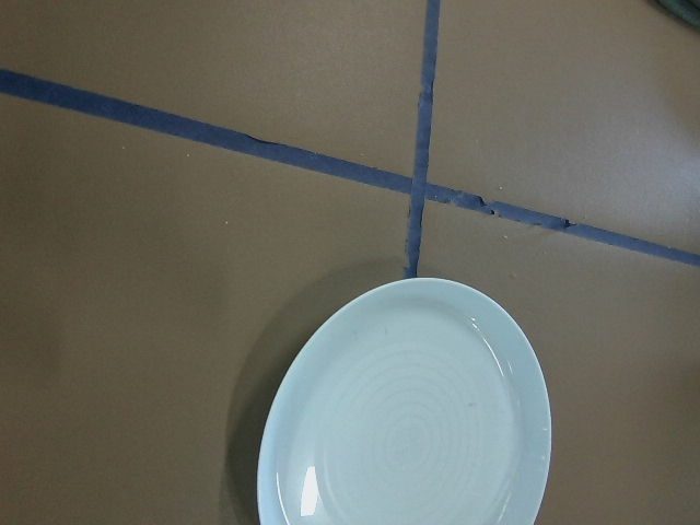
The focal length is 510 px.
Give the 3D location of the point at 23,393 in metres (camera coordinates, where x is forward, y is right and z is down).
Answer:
(0.204, -0.132, 0.051)

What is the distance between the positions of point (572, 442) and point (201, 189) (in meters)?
0.297

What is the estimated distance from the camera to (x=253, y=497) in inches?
9.70

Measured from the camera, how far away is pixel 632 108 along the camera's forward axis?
398 millimetres

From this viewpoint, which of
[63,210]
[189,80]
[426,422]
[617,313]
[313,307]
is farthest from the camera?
[617,313]

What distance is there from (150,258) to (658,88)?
0.416 meters

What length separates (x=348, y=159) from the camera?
10.95 inches

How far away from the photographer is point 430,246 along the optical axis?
0.302 metres

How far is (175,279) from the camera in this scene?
234 millimetres

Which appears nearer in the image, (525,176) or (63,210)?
(63,210)

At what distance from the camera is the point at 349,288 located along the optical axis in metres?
0.275

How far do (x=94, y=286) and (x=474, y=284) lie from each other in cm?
21.1

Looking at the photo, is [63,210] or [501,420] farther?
[501,420]

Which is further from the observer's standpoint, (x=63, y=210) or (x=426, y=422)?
(x=426, y=422)

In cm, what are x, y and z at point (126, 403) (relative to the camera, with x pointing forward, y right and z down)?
(22.2, -9.8, 6.0)

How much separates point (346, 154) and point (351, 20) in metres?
0.076

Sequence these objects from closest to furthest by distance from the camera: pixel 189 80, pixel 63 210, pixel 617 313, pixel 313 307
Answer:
1. pixel 63 210
2. pixel 189 80
3. pixel 313 307
4. pixel 617 313

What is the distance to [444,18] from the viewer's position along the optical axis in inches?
12.34

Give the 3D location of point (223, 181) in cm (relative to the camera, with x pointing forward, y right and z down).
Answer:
(24.5, -6.1, -4.1)

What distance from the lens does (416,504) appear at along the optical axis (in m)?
0.287

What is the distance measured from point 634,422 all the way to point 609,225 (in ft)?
0.496

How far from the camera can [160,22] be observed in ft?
0.769

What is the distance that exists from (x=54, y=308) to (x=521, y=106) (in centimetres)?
29.8
